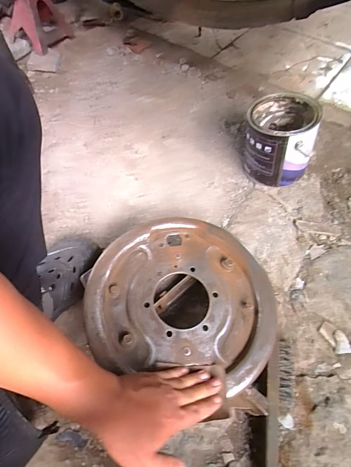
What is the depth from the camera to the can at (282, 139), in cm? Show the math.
Edge pixels: (282, 92), (282, 186)
Physical span parallel to the image plane ≈ 21.5 cm
Span in pixels = 186 - 92 = 94 px
Focal length ≈ 290 px
Depth = focal length * physical span / span in pixels = 290 * 21.5 / 94 = 66.3 cm
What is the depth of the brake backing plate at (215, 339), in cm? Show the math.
Edge pixels: (83, 307), (276, 307)
Physical span parallel to the image plane ≈ 31.3 cm
Span in pixels = 276 - 83 = 193 px
Depth = focal length * physical span / span in pixels = 290 * 31.3 / 193 = 47.0 cm
